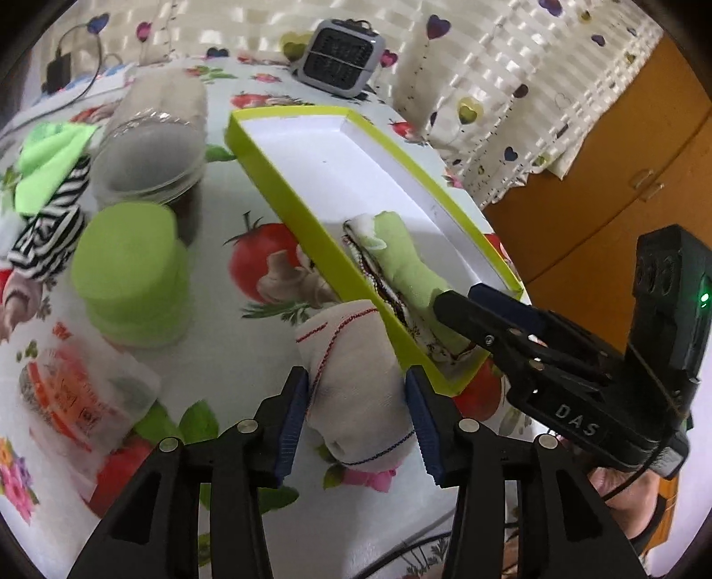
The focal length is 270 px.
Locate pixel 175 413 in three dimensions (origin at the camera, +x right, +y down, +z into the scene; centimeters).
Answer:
(-9.0, 5.5, 10.7)

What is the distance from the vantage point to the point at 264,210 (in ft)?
0.609

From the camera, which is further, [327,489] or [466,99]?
[466,99]

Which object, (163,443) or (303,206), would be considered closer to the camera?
(163,443)

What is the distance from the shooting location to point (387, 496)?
0.129 metres

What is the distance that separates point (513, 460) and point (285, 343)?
0.410 ft

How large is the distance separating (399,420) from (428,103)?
23.74 inches

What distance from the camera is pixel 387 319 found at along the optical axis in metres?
0.149

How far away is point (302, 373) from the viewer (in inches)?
4.31

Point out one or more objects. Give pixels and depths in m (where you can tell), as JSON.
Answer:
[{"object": "rolled white sock", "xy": [352, 379], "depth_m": 0.109}, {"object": "clear jar", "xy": [151, 156]}, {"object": "green-lidded jar", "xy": [134, 272], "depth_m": 0.075}, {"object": "lime-edged box", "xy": [312, 232], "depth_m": 0.170}]

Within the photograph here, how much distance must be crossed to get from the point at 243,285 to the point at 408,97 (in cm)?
59.4

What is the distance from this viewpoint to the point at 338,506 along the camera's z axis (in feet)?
0.383

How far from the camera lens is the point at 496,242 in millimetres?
298

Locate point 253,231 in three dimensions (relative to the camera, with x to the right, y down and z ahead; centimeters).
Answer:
(-7.0, -4.9, 17.4)

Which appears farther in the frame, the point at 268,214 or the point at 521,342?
the point at 268,214

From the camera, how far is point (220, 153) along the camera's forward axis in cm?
19.6

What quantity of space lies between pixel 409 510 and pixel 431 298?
13.1 centimetres

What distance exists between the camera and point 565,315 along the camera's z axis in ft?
2.414
